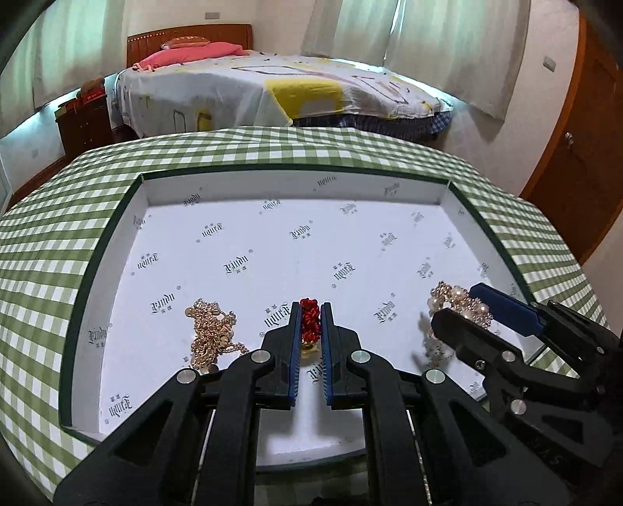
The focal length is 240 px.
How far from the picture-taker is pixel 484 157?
3.978 ft

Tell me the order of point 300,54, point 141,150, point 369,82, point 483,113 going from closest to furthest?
point 141,150 < point 369,82 < point 483,113 < point 300,54

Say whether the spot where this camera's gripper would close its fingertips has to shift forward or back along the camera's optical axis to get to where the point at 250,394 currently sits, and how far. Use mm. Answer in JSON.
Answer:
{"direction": "back", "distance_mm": 70}

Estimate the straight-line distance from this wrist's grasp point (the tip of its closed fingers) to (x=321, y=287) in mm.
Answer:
34

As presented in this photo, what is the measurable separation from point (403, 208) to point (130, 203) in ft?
0.867

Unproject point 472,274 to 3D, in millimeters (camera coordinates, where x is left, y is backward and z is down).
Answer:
(-153, -192, 23)

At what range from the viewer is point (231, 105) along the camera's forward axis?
1.379ft

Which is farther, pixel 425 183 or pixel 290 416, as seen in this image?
pixel 425 183

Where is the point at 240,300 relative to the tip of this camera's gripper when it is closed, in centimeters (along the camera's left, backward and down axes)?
(4.5, -1.6, -0.3)

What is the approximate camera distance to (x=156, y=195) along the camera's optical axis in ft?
0.617

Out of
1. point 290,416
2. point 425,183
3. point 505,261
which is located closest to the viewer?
point 290,416

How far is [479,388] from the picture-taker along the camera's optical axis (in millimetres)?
119

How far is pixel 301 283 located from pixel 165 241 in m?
0.114

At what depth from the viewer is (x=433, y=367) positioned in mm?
131

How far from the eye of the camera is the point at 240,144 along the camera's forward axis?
0.960ft

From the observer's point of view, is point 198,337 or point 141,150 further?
point 141,150

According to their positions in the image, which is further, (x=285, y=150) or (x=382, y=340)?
(x=285, y=150)

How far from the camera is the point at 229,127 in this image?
456mm

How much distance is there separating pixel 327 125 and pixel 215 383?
0.561 meters

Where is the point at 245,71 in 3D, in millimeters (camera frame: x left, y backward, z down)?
(166, -460, -449)

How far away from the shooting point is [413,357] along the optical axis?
135 mm

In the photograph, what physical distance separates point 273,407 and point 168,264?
5.29 inches

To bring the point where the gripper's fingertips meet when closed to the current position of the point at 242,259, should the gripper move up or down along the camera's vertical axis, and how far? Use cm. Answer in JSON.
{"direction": "up", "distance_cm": 2.9}

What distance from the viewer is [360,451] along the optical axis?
9.3 cm

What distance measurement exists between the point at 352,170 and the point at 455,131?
62.08 inches

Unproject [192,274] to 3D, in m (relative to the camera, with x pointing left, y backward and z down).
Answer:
(0.084, -0.153, 0.016)

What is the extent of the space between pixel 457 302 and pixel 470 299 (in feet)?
0.034
